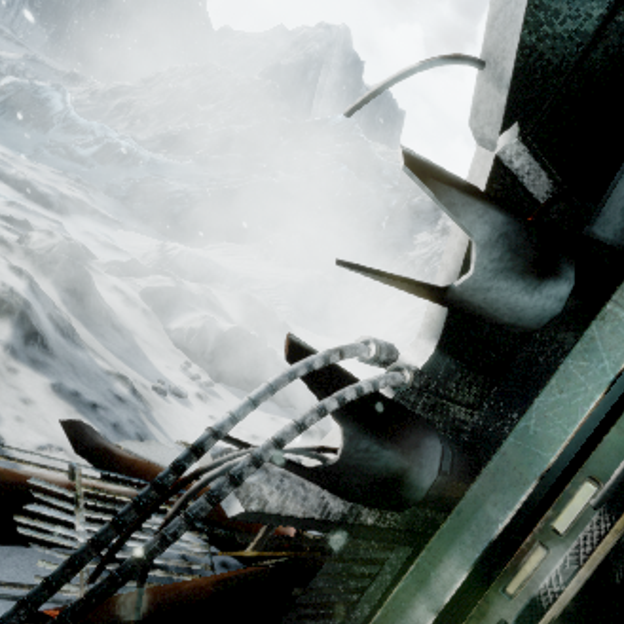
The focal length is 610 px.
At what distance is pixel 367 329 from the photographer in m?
13.6

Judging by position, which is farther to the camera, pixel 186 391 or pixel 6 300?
pixel 186 391

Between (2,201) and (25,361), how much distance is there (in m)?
7.43

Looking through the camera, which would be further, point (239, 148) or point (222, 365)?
point (239, 148)

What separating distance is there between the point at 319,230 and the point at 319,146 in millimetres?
4099

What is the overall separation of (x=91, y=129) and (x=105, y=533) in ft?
51.2

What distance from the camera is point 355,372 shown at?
9.47 m

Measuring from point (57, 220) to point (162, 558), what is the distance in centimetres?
876

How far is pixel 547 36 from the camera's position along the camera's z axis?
1554 mm

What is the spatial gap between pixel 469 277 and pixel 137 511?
106 cm

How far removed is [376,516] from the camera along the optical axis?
199 centimetres

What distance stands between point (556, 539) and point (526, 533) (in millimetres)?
813

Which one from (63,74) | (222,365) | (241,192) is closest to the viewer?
(222,365)

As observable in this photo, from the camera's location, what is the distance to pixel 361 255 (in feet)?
52.1

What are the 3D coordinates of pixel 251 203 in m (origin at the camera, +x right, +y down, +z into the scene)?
(-1.35, -2.55, 15.45)

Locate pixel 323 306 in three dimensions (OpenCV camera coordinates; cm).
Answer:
(31, -9, 1362)

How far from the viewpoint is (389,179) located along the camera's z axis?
62.0ft

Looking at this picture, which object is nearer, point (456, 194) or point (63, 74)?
point (456, 194)

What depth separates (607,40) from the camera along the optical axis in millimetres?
1655

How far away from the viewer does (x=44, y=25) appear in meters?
39.9

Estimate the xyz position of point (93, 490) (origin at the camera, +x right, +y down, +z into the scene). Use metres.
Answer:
(-0.94, 0.80, 2.84)

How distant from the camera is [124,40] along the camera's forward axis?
1689 inches

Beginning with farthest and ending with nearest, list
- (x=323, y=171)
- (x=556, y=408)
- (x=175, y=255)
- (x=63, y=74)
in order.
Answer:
(x=63, y=74), (x=323, y=171), (x=175, y=255), (x=556, y=408)
